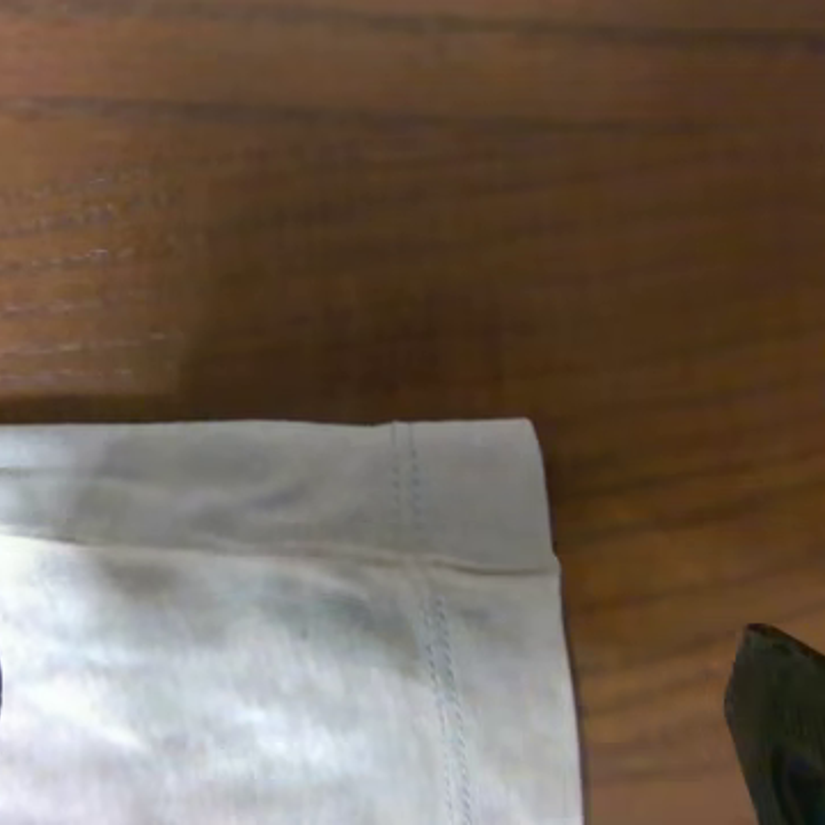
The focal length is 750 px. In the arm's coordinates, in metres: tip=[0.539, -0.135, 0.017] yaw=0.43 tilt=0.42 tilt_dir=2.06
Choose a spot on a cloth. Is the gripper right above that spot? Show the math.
Cloth: pixel (260, 587)
Spot straight below the gripper: (366, 623)
Error right in the picture: about -0.018 m
Error up in the picture: about 0.005 m
Picture right, in the arm's axes = (cos(yaw), sin(yaw)) = (cos(0.43), sin(0.43)) = (0.909, 0.417)
Picture up, in the arm's axes = (-sin(yaw), cos(yaw)) = (-0.417, 0.909)
Move = error right * picture right + error up * picture up = -0.018 * (0.909, 0.417) + 0.005 * (-0.417, 0.909) = (-0.018, -0.003) m
New position = tip + move = (0.539, -0.135) + (-0.018, -0.003) = (0.521, -0.138) m
Length of the move = sqrt((-0.018)^2 + (-0.003)^2) = 0.018 m
Lined up (within 0.02 m)? 0.018 < 0.02, so yes
